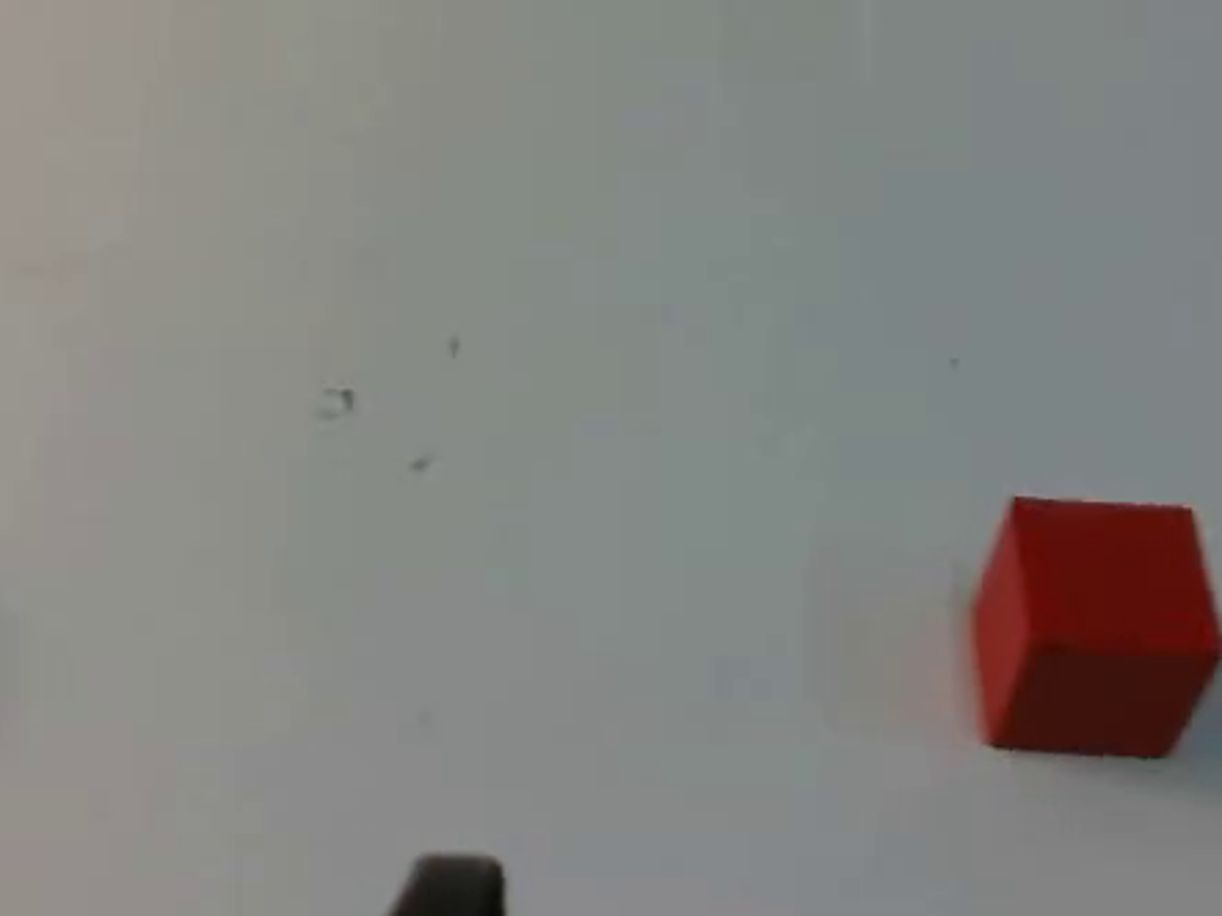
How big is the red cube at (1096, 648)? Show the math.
Physical size ≈ 6.9 cm
Edges: (1091, 755), (1104, 504)
Size in the image = √((1104 - 1091)² + (755 - 504)²) = 251 px
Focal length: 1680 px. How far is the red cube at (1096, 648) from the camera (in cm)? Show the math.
Distance from the camera = focal length · physical size / size in the image = 1680 · 6.9 / 251 = 46.2 cm
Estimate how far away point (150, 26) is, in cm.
68.2
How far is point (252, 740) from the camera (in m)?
0.461
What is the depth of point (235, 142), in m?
0.635
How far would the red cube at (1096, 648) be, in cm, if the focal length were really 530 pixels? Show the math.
Distance from the camera = focal length · physical size / size in the image = 530 · 6.9 / 251 = 14.6 cm
